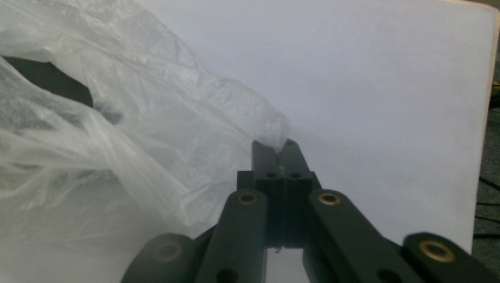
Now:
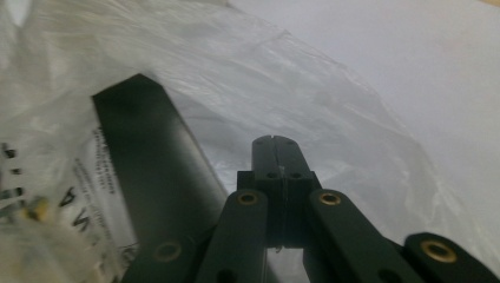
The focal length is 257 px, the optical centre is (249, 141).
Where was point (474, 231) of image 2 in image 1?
[272, 83]
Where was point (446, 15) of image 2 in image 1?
out of view
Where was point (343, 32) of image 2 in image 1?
out of view
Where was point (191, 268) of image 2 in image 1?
on the gripper
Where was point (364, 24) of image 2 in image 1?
out of view
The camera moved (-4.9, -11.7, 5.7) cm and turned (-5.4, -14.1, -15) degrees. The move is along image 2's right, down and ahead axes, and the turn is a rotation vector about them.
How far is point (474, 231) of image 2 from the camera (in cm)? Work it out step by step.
In image 1: (272, 83)
Lens distortion: small
Corrected for the turn = (272, 83) rotated by (5.4, 14.1, 15) degrees = (359, 70)
Parallax in y = 70 - 231 = -161 px
Pixels from centre = 70 - 141 = -71 px
Depth = (focal length * move down - pixels from centre * move ahead) / parallax = (257 * (-11.7) - (-71) * 5.7) / (-161) = (-3006.9 - (-404.7)) / (-161) = -2602.2 / (-161) = 16.2 cm
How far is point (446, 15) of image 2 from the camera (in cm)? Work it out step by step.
In image 1: out of view, so can't triangulate
Depth: about 27.5 cm
